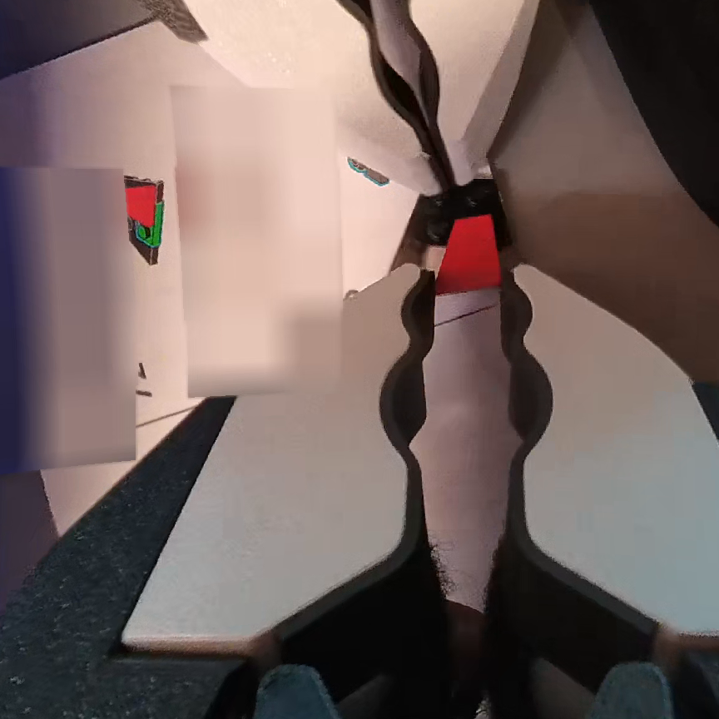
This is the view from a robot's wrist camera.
The distance between the lens and the red brick at x=470, y=252 is 6 in.
From where the picture was taken, the surface at x=188, y=611 is about 3 in away.
The surface at x=417, y=594 lies at roughly 3 in from the camera.
Measured from the camera, the surface at x=517, y=402 is 4 in away.
The estimated depth of the surface at x=182, y=468 from the camera is 3 in.
Measured from the camera, the farther of the surface at x=595, y=376 and the surface at x=536, y=28 is the surface at x=536, y=28.
The picture puts the surface at x=536, y=195 at a depth of 6 in.
